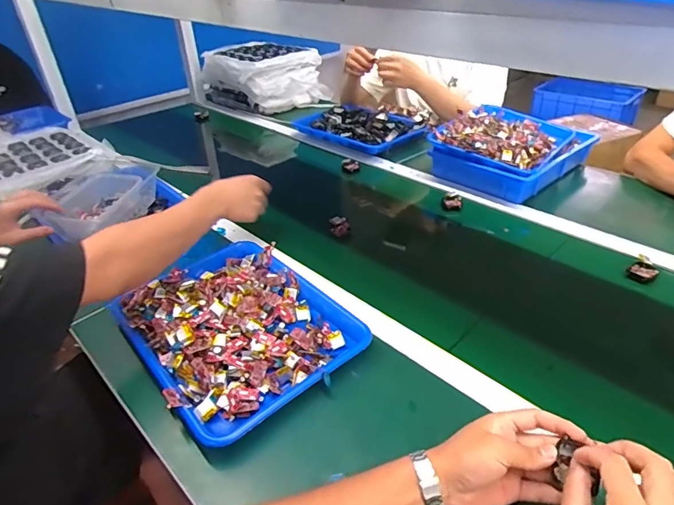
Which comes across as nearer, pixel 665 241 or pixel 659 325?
pixel 665 241

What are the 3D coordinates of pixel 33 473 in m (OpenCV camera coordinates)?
(-0.414, 0.302, 0.615)

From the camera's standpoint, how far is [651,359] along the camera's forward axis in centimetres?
103.3

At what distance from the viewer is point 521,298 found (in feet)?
4.374

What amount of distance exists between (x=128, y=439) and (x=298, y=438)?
31.1 centimetres

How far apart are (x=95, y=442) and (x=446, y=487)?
0.520 meters

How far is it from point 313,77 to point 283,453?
1.196 meters

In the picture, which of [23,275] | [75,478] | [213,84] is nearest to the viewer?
[23,275]

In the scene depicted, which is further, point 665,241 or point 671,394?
point 671,394

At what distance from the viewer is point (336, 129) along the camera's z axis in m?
1.203

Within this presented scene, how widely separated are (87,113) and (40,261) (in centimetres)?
150.8

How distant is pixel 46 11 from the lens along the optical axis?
1.147 metres

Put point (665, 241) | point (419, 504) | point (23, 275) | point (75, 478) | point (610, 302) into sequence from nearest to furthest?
point (419, 504) → point (23, 275) → point (75, 478) → point (665, 241) → point (610, 302)

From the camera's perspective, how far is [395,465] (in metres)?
0.414

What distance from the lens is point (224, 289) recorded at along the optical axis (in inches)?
25.20

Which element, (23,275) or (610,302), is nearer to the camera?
(23,275)

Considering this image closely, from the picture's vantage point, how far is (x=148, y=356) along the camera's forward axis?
56.6cm

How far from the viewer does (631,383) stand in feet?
3.511

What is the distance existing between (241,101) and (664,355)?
1.323 m

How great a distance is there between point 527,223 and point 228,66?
3.197 ft

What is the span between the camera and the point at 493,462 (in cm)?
39.4

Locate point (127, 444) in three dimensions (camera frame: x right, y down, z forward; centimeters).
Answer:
(-31.2, 28.6, 67.1)

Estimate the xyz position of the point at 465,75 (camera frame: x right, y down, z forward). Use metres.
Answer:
(0.346, -0.477, 1.217)
